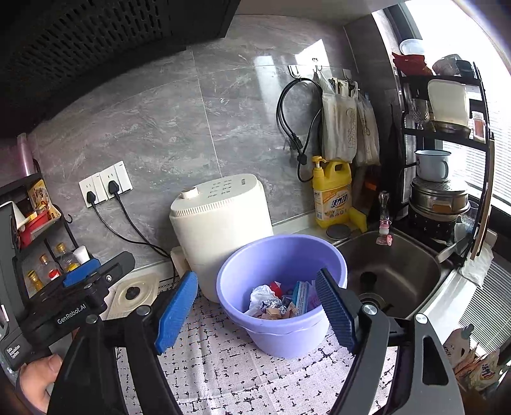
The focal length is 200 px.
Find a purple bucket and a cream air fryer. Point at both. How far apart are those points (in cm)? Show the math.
Purple bucket: at (286, 260), depth ≈ 37.4 cm
Cream air fryer: at (219, 215), depth ≈ 33.9 cm
Difference across the image ≈ 15.1 cm
Depth difference = 37.4 - 33.9 = 3.5 cm
Total distance = √(difference across the image² + depth difference²) = √(15.1² + 3.5²) = 15.5 cm
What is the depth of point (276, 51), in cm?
44.2
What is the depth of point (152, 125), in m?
0.435
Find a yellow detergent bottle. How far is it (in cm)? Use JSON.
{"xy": [331, 183], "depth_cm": 57.2}
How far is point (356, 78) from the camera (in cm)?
53.1
